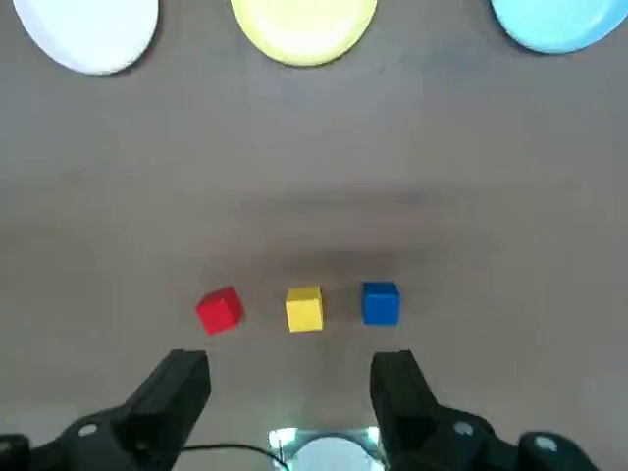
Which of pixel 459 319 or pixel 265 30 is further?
pixel 459 319

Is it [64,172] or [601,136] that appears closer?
[601,136]

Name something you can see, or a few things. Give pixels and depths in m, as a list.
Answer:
- yellow cube (303,308): 0.548 m
- yellow plate (301,28): 0.481 m
- blue cube (380,302): 0.541 m
- white plate (88,28): 0.492 m
- blue plate (560,23): 0.470 m
- red cube (220,310): 0.552 m

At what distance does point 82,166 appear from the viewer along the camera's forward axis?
0.55 meters

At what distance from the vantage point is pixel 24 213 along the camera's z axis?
57.5 cm

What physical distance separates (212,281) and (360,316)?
0.24 metres

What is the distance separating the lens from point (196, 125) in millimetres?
527

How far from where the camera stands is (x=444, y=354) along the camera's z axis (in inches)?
24.53

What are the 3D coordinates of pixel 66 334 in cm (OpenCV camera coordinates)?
(-42.5, 16.0, 63.7)

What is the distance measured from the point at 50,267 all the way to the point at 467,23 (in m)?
0.71

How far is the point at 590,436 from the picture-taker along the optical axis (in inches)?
26.12

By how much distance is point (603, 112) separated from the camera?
50.3 cm

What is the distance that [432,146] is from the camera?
1.721 feet

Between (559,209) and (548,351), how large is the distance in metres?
0.24

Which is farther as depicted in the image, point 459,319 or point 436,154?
point 459,319

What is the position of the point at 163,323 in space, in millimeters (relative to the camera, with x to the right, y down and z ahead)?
(-253, 138, 623)

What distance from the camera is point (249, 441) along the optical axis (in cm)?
69.3

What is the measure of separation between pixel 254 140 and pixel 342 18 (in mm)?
194
